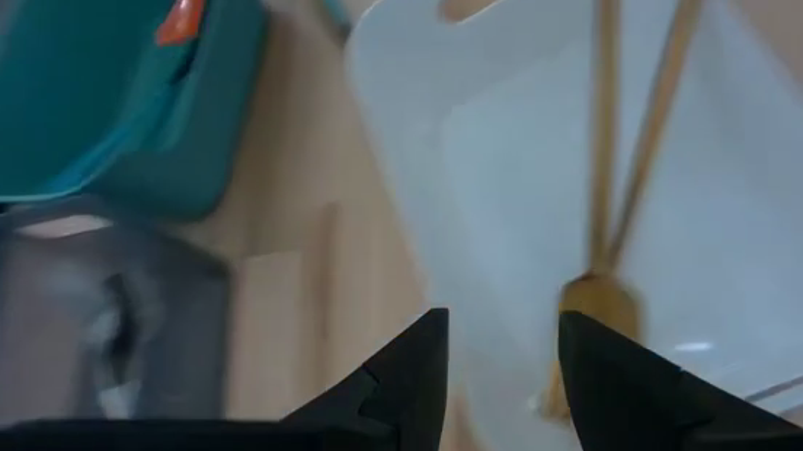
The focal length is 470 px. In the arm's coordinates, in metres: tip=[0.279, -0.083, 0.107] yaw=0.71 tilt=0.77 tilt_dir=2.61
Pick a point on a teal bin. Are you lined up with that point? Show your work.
Teal bin: pixel (127, 121)
Spot straight below the gripper: (568, 385)
Error right in the image: about -0.292 m
Error up in the image: about 0.188 m
Image right, in the arm's axes = (cos(yaw), sin(yaw)) = (cos(0.71), sin(0.71)) = (0.758, 0.652)
Image up, in the arm's axes = (-sin(yaw), cos(yaw)) = (-0.652, 0.758)
Move = error right * image right + error up * image up = -0.292 * (0.758, 0.652) + 0.188 * (-0.652, 0.758) = (-0.344, -0.048) m
Target = tip + move = (0.279, -0.083) + (-0.344, -0.048) = (-0.065, -0.131) m
Length of the move = sqrt((-0.344)^2 + (-0.048)^2) = 0.347 m
Lined up (within 0.02 m)? 0.347 >= 0.02, so no
